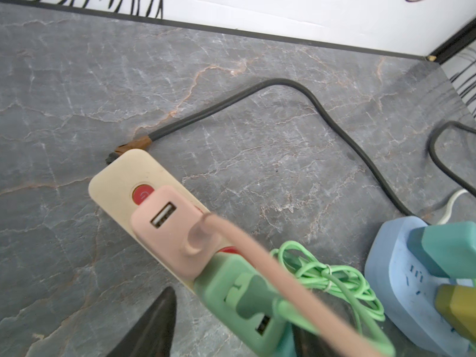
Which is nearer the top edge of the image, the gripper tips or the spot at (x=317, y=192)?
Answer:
The spot at (x=317, y=192).
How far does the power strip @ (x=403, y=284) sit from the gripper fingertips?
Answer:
About 17.8 cm.
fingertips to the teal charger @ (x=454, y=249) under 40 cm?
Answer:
Yes.
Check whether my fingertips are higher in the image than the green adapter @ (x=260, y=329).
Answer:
Yes.
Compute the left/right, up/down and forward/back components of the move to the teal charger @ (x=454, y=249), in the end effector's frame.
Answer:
Right: 18.1 cm / down: 3.3 cm / forward: 5.9 cm.
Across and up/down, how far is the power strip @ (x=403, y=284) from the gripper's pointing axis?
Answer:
Right: 15.3 cm / down: 7.1 cm.
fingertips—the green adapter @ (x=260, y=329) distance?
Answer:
About 1.8 cm.
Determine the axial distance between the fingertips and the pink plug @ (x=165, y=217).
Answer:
About 1.3 cm.
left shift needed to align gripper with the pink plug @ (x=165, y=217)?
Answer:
Yes.
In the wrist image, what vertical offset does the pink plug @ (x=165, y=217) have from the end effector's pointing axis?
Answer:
Up: 3.2 cm.
